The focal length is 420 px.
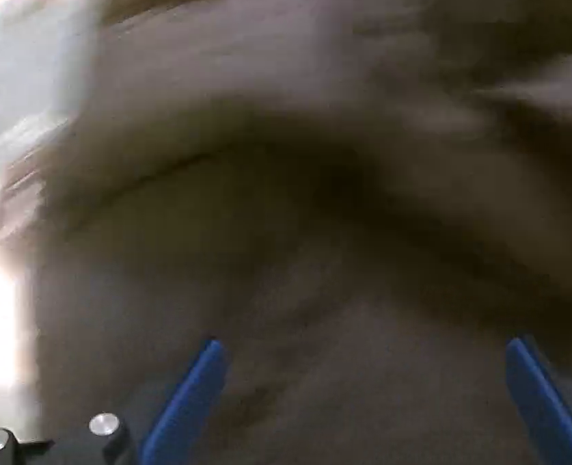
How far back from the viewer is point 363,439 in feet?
0.616

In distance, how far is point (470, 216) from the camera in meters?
0.188

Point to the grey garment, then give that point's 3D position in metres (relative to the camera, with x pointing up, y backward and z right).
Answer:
[398,217], at (0.008, -0.213, 0.058)

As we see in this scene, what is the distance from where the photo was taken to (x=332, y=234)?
0.216 metres

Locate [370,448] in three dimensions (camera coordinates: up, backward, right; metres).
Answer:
(-0.107, -0.187, 0.038)

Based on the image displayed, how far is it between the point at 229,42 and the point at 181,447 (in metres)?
0.210

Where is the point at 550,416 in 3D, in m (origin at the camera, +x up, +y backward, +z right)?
(-0.043, -0.075, 0.058)

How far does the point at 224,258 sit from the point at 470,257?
12.7cm

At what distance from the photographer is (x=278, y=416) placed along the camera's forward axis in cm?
19.3

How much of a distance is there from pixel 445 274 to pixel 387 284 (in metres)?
0.031

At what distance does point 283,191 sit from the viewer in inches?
8.81

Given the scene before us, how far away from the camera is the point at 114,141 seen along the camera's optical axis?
0.224 meters

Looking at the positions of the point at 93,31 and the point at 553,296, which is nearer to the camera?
the point at 553,296

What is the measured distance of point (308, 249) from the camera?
215 millimetres

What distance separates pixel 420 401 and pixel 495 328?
55 mm

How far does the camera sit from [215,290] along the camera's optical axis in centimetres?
21.2
